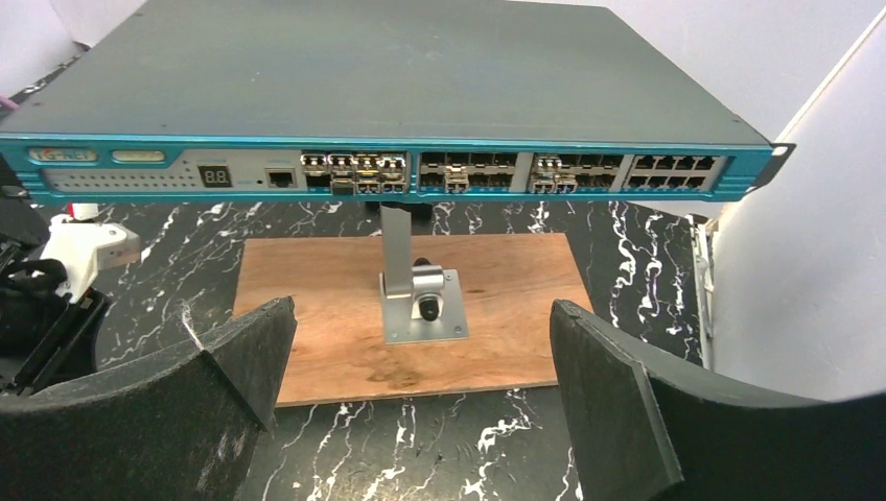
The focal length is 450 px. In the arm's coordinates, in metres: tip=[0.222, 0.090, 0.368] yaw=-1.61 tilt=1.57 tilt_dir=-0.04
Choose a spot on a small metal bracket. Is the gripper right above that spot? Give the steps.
Small metal bracket: at (419, 287)
Going straight down, the gripper lands at: (417, 333)
Gap right in the picture ≈ 0.013 m
Gap up in the picture ≈ 0.209 m
Picture right, in the arm's axes = (cos(yaw), sin(yaw)) = (cos(-1.61), sin(-1.61)) = (-0.039, -0.999)
Picture up, in the arm's axes = (-sin(yaw), cos(yaw)) = (0.999, -0.039)
Move = gap right * picture right + gap up * picture up = 0.013 * (-0.039, -0.999) + 0.209 * (0.999, -0.039) = (0.208, -0.021) m
Target = tip + move = (0.222, 0.090) + (0.208, -0.021) = (0.430, 0.069) m
Distance to move = sqrt(0.208^2 + (-0.021)^2) = 0.209 m
Lined up (within 0.02 m)? 0.209 >= 0.02, so no
